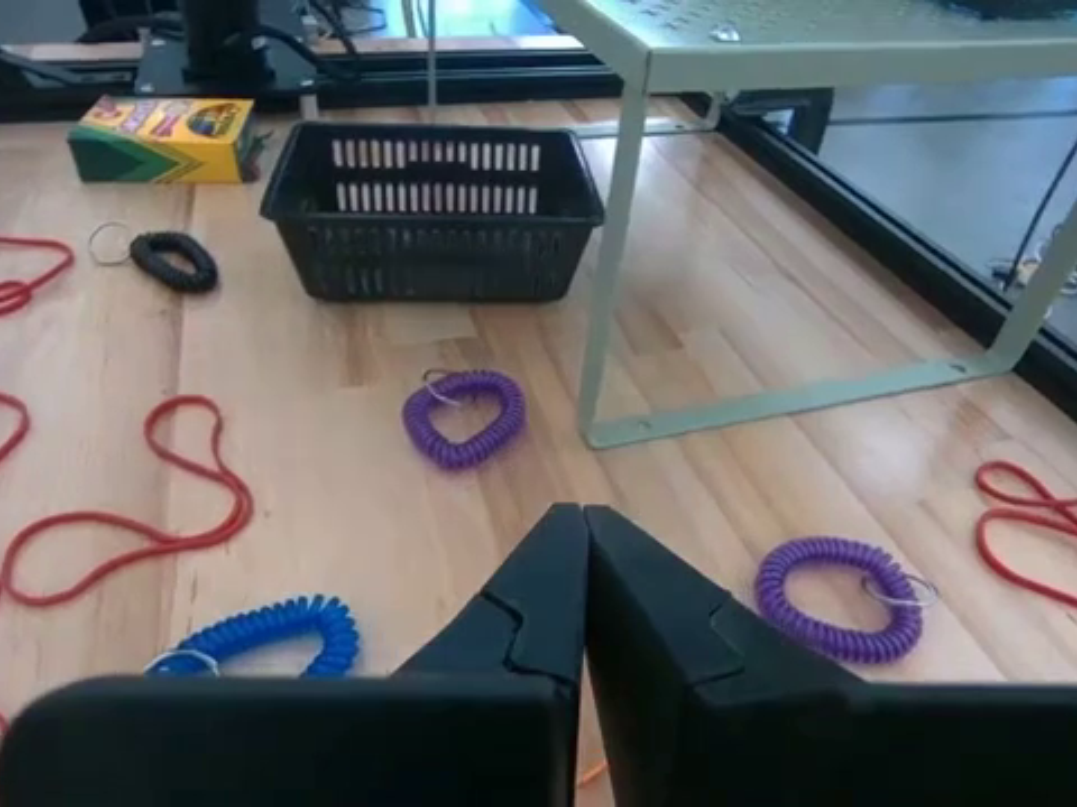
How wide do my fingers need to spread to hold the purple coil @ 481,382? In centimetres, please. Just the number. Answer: 5.1
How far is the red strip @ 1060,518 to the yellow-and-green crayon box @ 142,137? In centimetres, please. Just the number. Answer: 51.1
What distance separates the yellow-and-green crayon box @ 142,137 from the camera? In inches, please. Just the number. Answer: 17.1
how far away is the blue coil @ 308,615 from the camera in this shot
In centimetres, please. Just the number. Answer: 22.4
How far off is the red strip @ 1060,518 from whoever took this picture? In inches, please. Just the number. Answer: 11.1
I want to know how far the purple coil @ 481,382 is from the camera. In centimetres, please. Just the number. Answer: 31.5
